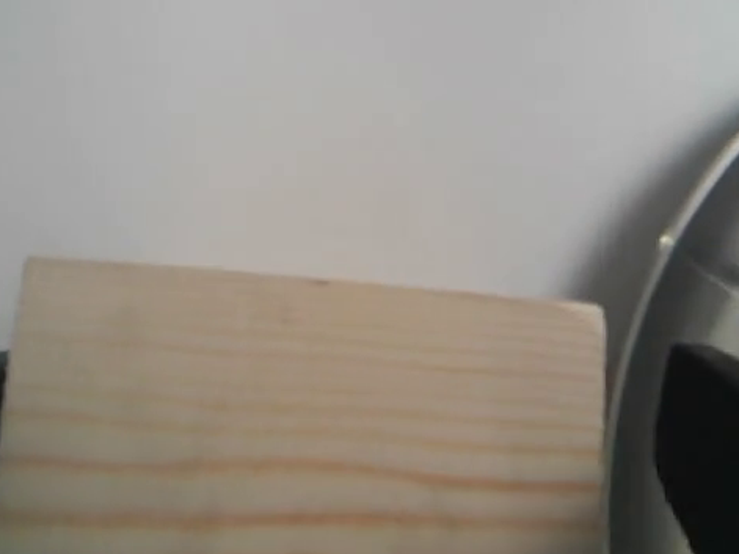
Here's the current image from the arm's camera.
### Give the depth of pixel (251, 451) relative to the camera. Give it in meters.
Its depth is about 0.093 meters.

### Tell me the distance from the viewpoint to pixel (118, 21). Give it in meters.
0.192 meters from the camera.

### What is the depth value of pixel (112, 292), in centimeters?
Maybe 9.3 centimeters.

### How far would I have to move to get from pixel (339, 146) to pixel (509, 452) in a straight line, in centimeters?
Close to 11.1 centimeters.

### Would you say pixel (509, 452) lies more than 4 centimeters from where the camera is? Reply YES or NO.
YES.

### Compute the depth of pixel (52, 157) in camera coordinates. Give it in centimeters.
Roughly 18.8 centimeters.

